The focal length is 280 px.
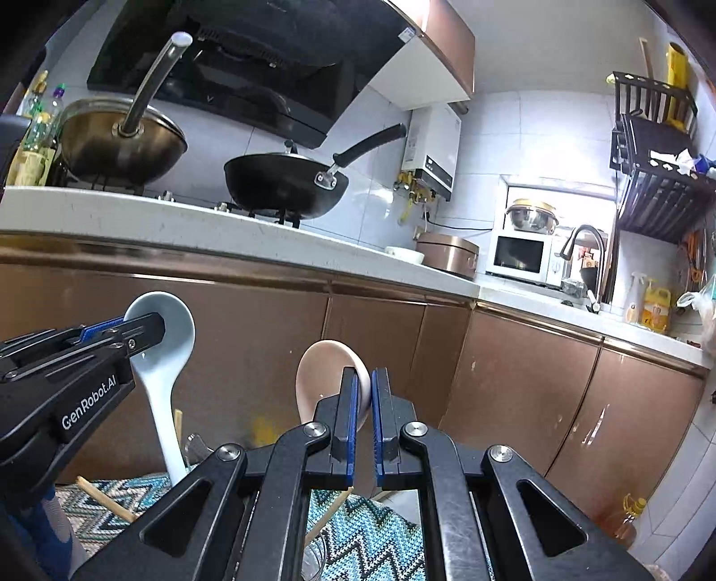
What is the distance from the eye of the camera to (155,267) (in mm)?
232

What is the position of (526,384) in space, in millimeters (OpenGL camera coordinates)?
(500, -248, -722)

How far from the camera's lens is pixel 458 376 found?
34.84 inches

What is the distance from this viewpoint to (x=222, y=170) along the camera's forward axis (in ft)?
2.38

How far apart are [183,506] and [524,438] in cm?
94.1

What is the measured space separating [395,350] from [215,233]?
17.24 inches

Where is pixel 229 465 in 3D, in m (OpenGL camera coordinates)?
(-0.036, -0.044, -0.059)

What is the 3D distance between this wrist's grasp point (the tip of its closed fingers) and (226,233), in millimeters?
249

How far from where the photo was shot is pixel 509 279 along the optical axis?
1.29 metres

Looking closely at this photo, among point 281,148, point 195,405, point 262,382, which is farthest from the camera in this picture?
point 281,148

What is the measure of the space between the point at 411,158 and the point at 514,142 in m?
0.70

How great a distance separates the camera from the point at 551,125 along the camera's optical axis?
107.0 centimetres

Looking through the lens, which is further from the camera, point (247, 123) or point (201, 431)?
point (247, 123)

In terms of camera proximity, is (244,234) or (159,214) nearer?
(159,214)

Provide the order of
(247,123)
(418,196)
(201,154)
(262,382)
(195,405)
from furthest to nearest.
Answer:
(418,196) → (247,123) → (201,154) → (262,382) → (195,405)

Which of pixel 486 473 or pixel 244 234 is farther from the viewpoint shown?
pixel 244 234

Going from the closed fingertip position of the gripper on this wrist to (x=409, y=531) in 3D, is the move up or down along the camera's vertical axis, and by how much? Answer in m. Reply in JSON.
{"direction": "down", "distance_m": 0.256}

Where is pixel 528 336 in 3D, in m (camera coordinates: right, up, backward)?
(0.502, -0.099, -0.732)

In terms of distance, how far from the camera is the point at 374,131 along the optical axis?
1130 mm

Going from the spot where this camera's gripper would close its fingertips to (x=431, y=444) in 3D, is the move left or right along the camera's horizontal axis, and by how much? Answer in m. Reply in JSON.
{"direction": "right", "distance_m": 0.018}

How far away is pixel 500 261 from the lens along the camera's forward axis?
131.1 centimetres

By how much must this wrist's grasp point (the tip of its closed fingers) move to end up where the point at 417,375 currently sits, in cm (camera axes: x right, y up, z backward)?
(13.7, -14.8, -56.5)

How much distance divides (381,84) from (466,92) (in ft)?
1.30

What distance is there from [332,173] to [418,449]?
57.5cm

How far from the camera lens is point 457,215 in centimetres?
148.3

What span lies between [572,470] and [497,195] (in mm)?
1383

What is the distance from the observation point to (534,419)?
0.69m
